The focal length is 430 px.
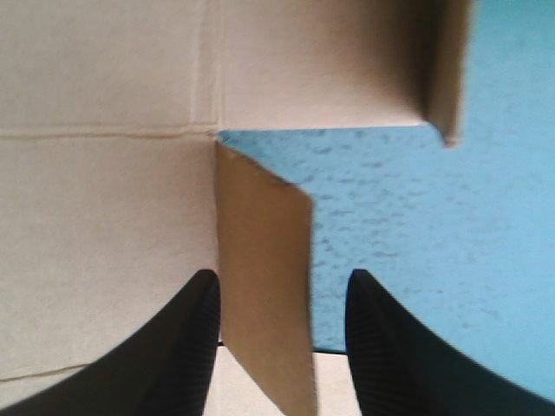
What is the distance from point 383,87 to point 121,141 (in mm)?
123

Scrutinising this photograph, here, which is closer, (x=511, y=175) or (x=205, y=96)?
(x=205, y=96)

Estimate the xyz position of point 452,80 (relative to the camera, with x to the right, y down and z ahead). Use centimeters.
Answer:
(8.7, -5.3, 21.3)

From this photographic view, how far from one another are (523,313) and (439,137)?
14.2cm

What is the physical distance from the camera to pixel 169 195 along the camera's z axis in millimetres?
189

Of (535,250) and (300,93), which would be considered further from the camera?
(535,250)

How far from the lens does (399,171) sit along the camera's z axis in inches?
8.81

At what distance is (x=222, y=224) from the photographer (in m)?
0.194

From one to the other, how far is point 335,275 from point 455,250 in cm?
7.7

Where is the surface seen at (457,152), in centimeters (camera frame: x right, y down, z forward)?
(9.8, -1.9, 23.3)

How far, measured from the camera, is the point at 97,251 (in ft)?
0.608

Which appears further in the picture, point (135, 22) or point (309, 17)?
point (309, 17)

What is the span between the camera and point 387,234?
0.764 feet

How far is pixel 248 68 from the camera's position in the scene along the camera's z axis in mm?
183

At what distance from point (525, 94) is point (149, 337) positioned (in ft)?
0.769

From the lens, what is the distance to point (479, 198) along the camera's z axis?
246 mm

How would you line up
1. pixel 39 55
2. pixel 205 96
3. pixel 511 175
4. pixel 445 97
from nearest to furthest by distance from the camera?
pixel 39 55
pixel 205 96
pixel 445 97
pixel 511 175

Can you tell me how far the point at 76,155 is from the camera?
0.172 meters

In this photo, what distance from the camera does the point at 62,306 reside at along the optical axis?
0.613 feet

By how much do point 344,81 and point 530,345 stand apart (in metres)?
0.226

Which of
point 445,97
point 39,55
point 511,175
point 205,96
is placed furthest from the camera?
point 511,175

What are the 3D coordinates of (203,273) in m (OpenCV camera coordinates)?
(-0.020, 0.023, 0.115)

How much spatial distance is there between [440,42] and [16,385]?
25.1 cm
